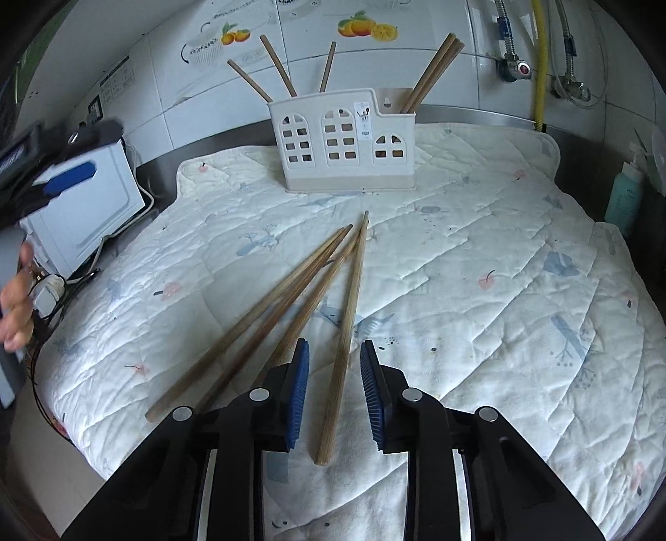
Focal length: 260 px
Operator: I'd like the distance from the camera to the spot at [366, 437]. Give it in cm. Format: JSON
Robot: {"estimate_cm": 11.0}
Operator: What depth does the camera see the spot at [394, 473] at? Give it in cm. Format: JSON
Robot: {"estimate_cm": 9.3}
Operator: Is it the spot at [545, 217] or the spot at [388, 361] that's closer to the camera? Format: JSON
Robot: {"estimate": "spot at [388, 361]"}
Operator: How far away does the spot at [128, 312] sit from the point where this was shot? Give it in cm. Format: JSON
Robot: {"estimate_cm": 21.1}
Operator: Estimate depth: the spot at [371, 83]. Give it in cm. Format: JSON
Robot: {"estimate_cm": 33.5}
